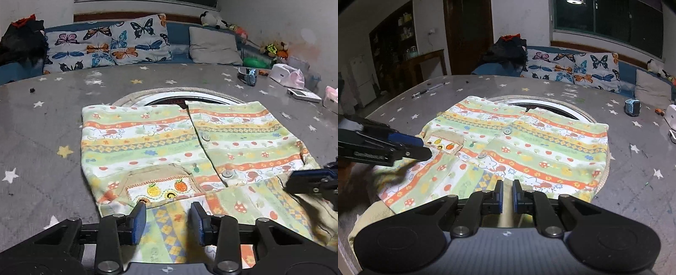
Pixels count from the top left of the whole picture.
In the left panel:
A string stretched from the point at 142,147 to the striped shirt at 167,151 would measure 3.0 centimeters.
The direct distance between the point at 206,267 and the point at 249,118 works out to 32.4 centimeters.
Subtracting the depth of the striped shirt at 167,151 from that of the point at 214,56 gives 169.5 centimeters.
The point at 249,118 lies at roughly 34.4 centimeters from the camera.
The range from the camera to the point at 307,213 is 16.7 centimeters.
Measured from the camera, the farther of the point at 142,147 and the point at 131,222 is the point at 142,147.
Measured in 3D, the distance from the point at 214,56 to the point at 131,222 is 209.5 centimeters.
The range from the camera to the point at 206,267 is 5.9 centimeters.
